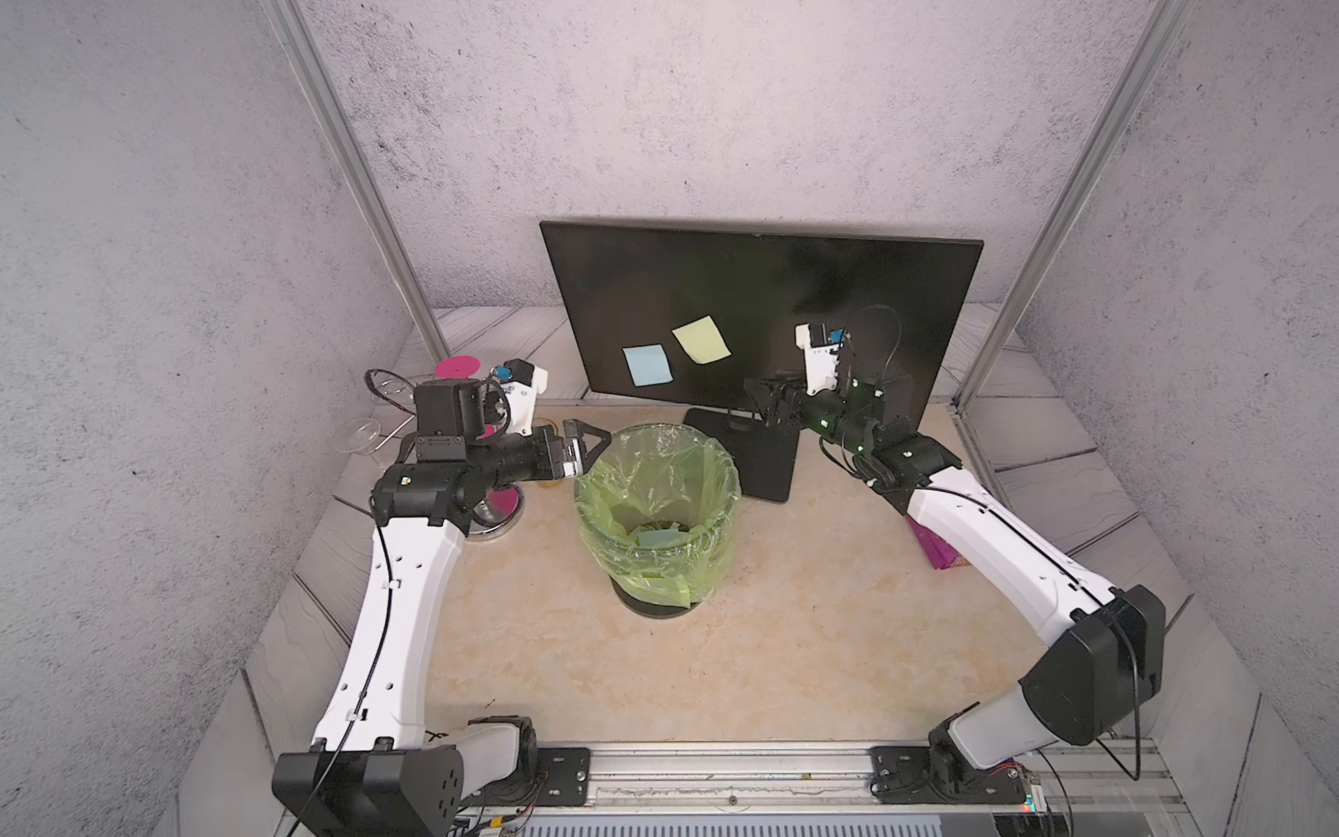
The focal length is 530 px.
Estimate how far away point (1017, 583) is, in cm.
47.4
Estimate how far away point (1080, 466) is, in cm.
90.5
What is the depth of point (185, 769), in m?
0.58
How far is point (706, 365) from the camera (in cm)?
89.3
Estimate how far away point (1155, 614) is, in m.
0.43
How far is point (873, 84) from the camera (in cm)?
79.0
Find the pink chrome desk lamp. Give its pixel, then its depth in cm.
(505, 505), 105.5 cm
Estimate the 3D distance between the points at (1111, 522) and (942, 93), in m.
0.72
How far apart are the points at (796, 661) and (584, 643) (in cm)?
35.1
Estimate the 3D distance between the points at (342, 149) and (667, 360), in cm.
60.0
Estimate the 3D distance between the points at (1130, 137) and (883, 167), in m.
0.35
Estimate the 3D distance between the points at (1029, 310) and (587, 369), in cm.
87.4
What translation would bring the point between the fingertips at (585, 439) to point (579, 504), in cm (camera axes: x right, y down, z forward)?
-1.4, 9.2, 2.6
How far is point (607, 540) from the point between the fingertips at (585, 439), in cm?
13.9
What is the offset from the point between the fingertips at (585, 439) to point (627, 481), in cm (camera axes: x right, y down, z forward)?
4.3, 6.7, 12.4
